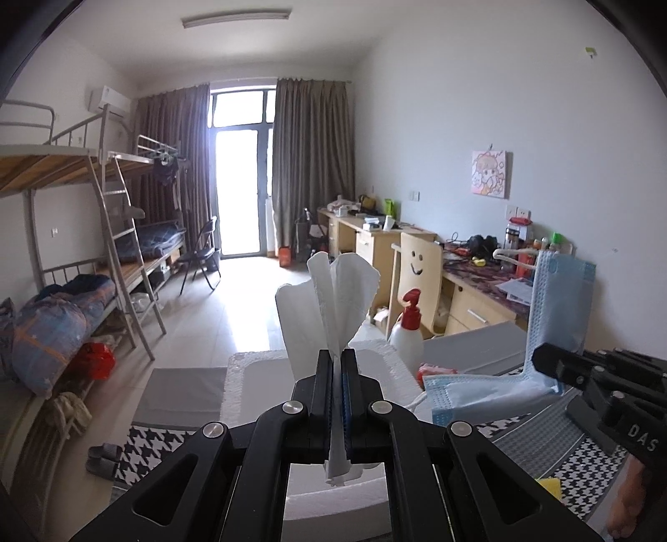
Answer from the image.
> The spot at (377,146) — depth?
267.9 cm
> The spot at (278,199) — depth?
337.5 cm
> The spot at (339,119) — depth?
313.7 cm
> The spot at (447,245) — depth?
145.2 cm
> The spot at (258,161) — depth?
324.2 cm
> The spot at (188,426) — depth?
31.0 cm
